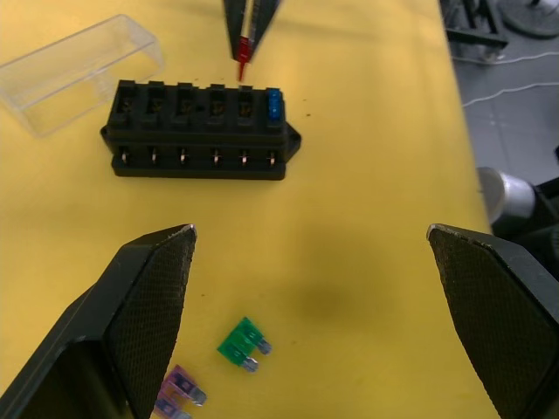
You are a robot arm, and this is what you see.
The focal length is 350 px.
| the black fuse box depth from viewpoint | 7 in |
| the black fuse box width | 2 in |
| straight-line distance the black fuse box @ (183,130) to the green fuse @ (245,338) | 4 in |
| the blue fuse @ (274,95) vs the green fuse @ (245,338) nearer | The green fuse |
| the black fuse box estimated length | 4 in |
